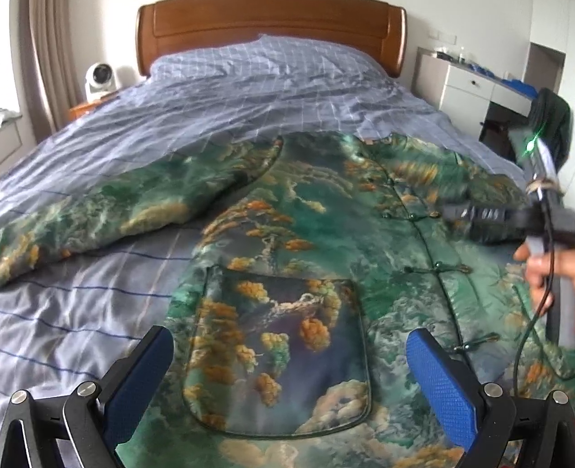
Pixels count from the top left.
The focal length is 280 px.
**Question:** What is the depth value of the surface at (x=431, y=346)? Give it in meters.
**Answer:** 0.091 m.

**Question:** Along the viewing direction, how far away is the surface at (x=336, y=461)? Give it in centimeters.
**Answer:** 13.1 cm.

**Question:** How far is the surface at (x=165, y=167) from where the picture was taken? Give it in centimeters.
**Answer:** 40.2 cm.

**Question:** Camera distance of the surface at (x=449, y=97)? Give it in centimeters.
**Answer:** 149.1 cm.

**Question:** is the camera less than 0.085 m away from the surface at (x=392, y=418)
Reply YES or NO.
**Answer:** NO.

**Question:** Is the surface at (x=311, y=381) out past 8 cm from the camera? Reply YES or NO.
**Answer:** YES.

